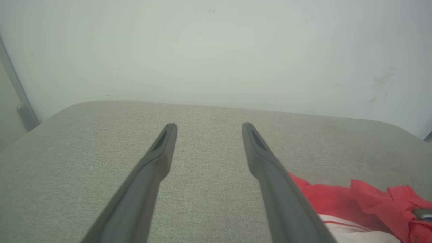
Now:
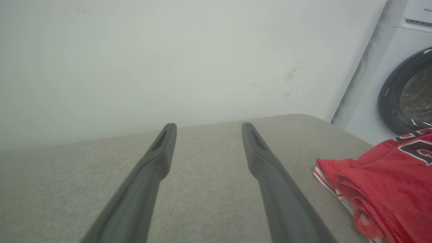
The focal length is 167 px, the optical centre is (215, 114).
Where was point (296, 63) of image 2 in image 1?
[391, 69]
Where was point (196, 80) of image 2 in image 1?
[283, 73]
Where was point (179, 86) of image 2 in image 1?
[266, 76]
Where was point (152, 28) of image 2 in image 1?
[257, 26]
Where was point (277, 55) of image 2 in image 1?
[370, 58]
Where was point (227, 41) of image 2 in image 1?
[320, 40]
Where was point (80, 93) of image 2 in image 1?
[196, 72]
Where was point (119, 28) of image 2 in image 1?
[233, 25]
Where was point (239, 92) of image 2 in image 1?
[320, 89]
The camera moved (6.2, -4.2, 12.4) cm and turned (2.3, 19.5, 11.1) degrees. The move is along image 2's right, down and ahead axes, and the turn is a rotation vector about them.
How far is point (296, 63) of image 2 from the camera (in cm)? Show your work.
Same point in image 1: (391, 69)
Lens distortion: too large to triangulate
Estimated depth: about 71.4 cm
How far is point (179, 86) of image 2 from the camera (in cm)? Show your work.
Same point in image 1: (266, 76)
Lens distortion: small
With the camera's turn undone = (266, 76) rotated by (-2.3, -19.5, -11.1) degrees = (201, 81)
Parallax in x = 201 - 179 = 22 px
Pixels from centre = 201 - 215 = -14 px
Depth = (focal length * move right - pixels from centre * move ahead) / parallax = (167 * 6.2 - (-14) * 12.4) / 22 = (1035.4 - (-173.6)) / 22 = 1209 / 22 = 55.0 cm
